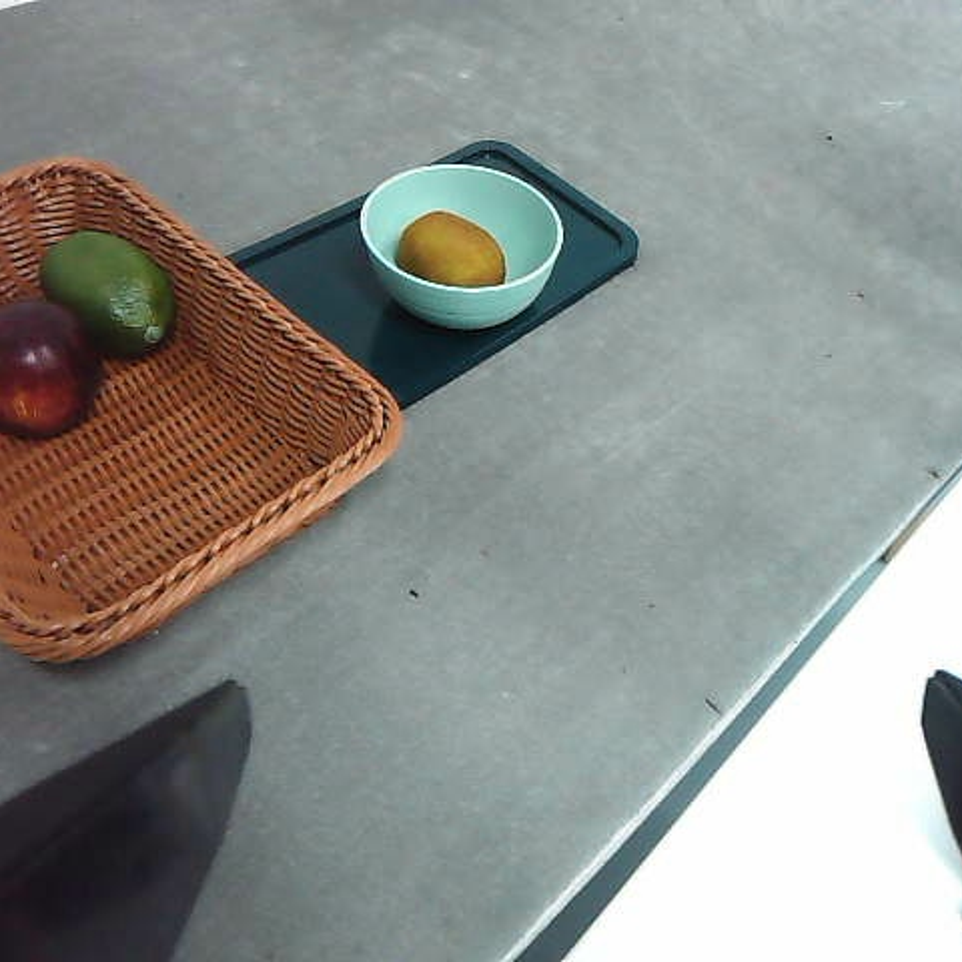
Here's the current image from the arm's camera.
Question: Determine how far the end effector tips are from the green fruit at (113, 291). In millimeters, please.
Answer: About 447 mm

Question: quick check: the dark purple fruit at (29, 367) left or right of the tool tip
Answer: Left

Question: Still short of the dark purple fruit at (29, 367) after the jaws advance 100 mm straight ahead?
Answer: Yes

